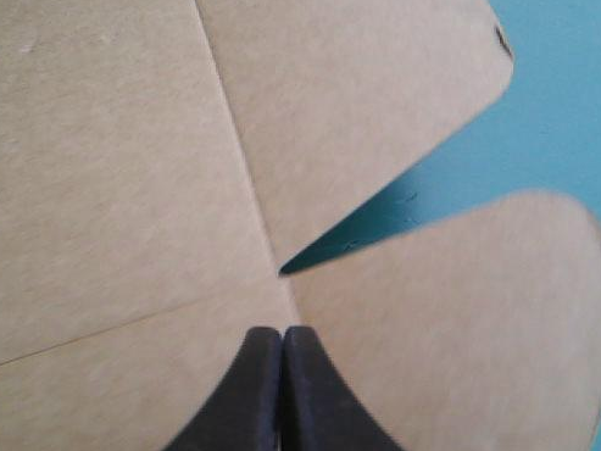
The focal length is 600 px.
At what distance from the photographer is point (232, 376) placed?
0.317 ft

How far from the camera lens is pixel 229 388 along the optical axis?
3.65 inches

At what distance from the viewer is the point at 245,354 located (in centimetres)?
10.4

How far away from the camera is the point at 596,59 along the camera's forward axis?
256 millimetres

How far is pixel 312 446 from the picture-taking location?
7.8cm

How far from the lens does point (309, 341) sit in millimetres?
110

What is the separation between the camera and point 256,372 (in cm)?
9.7

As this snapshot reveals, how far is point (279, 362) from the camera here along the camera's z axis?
0.10m

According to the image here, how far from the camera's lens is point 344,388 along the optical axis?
95 mm
